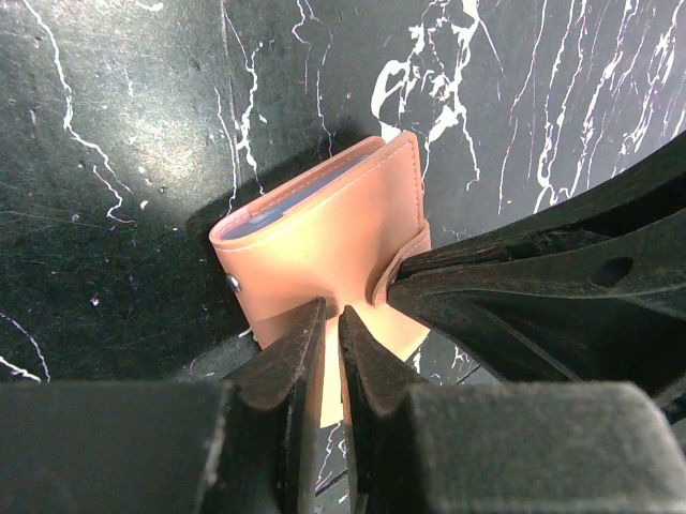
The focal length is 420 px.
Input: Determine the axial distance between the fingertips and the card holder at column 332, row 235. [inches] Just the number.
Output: 0.4
